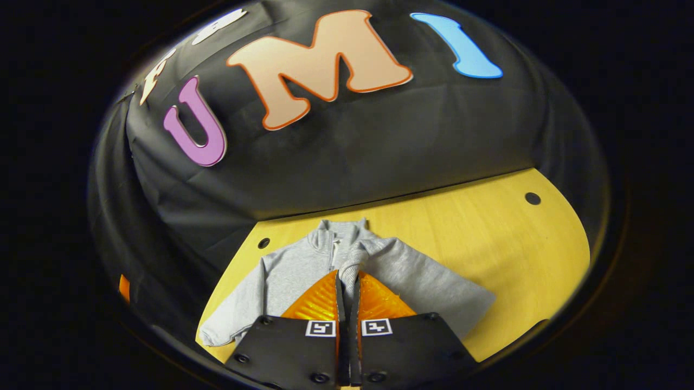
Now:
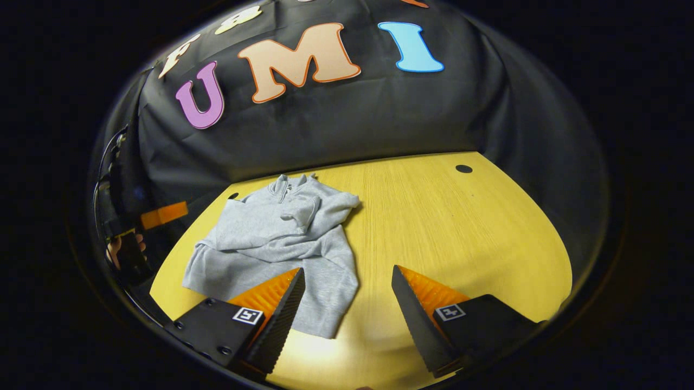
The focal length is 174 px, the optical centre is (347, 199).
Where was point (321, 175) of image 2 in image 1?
[373, 219]
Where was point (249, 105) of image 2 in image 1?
[260, 134]
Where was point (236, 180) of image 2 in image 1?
[263, 219]
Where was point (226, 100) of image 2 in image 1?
[226, 128]
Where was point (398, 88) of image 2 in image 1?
[462, 99]
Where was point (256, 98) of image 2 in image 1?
[268, 123]
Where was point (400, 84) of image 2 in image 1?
[464, 94]
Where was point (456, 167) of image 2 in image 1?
[525, 196]
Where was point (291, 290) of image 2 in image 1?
on the gripper
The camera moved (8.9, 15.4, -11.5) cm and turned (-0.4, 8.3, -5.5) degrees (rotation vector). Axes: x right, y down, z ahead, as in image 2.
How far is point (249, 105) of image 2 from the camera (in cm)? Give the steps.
Match in image 1: (260, 134)
Lens distortion: too large to triangulate
Depth ≈ 45.5 cm
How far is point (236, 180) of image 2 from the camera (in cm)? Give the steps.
Match in image 1: (263, 219)
Lens distortion: too large to triangulate
Depth ≈ 70.2 cm
